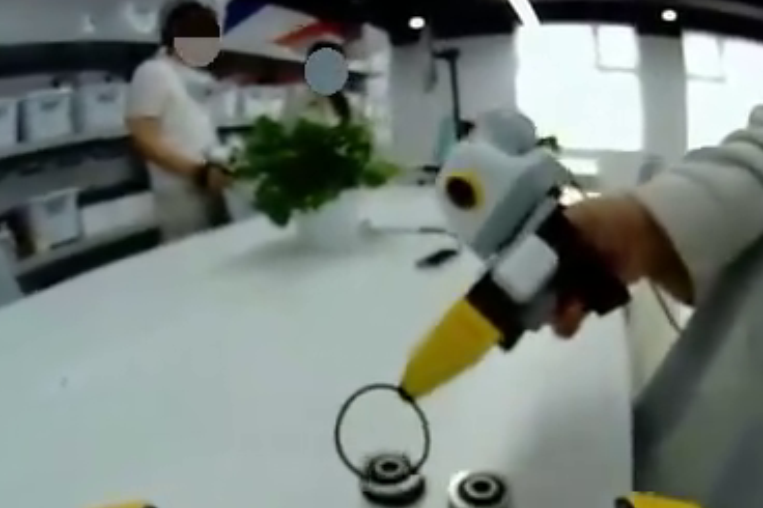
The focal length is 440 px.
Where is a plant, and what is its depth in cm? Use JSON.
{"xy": [301, 162], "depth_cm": 84.6}
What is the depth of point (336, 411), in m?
0.379
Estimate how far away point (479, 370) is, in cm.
42.8
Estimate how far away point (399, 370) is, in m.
0.442
